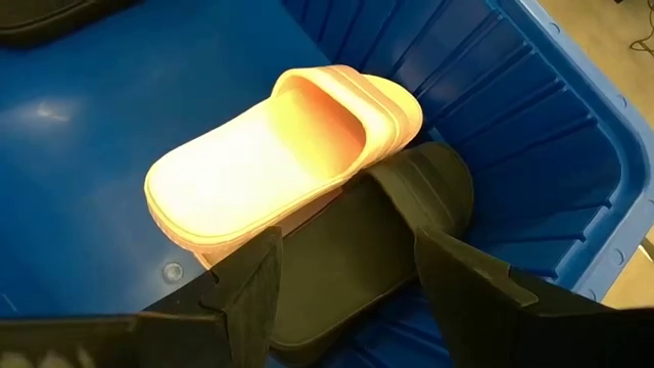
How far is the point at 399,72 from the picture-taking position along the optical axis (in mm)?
333

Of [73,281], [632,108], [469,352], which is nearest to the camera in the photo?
[469,352]

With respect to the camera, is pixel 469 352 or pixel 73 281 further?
pixel 73 281

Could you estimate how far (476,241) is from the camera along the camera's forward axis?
27.8cm

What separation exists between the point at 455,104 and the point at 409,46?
0.222ft

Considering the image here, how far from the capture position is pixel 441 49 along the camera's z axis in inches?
10.92

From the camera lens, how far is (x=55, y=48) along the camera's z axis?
1.120 feet

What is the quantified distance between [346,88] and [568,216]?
0.180 metres

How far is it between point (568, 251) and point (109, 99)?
415 millimetres

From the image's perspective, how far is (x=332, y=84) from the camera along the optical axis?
254 millimetres

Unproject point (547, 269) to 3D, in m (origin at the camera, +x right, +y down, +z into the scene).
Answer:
(0.127, 0.049, 0.191)

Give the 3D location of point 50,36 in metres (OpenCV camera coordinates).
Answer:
(-0.282, -0.151, 0.337)

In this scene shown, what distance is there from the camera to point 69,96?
0.333 m

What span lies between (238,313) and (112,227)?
0.313 m

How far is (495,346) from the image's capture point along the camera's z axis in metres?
0.068

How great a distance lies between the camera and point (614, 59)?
5.546 ft

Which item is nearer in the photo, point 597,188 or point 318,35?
point 597,188

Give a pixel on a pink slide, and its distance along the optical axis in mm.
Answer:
[276,165], 243 mm
